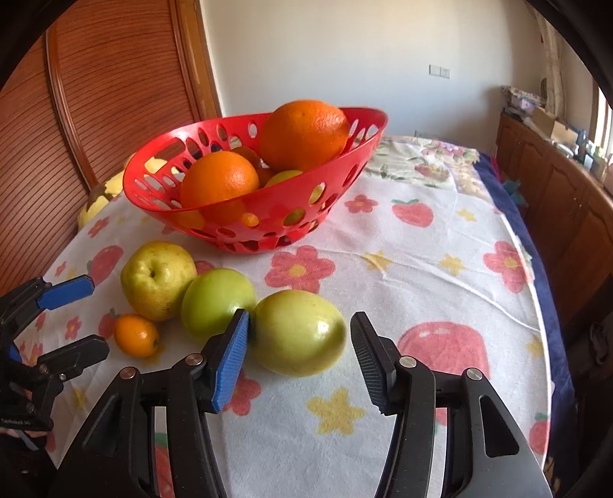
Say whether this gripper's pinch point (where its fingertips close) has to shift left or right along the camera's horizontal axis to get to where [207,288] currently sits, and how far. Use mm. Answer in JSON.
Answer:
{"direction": "left", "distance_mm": 55}

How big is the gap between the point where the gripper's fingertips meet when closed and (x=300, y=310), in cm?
2.0

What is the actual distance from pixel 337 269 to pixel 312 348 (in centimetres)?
9.2

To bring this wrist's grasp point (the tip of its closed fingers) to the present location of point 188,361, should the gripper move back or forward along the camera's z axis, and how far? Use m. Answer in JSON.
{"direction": "back", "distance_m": 0.056}

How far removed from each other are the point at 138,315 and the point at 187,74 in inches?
50.83

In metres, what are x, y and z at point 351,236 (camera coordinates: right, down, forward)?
(0.047, -0.016, 0.215)

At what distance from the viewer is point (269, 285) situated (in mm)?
186

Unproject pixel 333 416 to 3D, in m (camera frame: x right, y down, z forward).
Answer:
(0.019, 0.094, 0.112)

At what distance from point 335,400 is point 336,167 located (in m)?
0.133

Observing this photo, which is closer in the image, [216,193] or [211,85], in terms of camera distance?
[216,193]

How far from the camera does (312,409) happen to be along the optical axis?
11.7 cm

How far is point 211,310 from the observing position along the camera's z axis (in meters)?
0.123

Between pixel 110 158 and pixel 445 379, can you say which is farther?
pixel 110 158

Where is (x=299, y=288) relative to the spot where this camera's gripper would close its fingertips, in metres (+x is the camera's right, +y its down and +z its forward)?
(-0.001, -0.010, 0.052)

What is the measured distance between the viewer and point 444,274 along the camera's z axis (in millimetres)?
171

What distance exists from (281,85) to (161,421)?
7.107 feet

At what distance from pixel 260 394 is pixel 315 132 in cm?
20.6

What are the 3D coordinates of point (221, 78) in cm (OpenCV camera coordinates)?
(-73.3, -163.6, 166.1)

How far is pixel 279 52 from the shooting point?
54.95 inches

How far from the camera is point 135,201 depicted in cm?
13.5

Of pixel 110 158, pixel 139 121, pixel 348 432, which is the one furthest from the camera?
pixel 139 121

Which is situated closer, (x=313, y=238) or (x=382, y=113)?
(x=382, y=113)

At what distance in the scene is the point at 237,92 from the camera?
69.08 inches

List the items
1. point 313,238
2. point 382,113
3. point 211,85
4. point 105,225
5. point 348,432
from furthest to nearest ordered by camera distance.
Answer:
1. point 211,85
2. point 105,225
3. point 313,238
4. point 382,113
5. point 348,432

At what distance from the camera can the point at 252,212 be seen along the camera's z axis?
0.127 metres

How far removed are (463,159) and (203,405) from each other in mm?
1256

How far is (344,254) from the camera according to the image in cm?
20.0
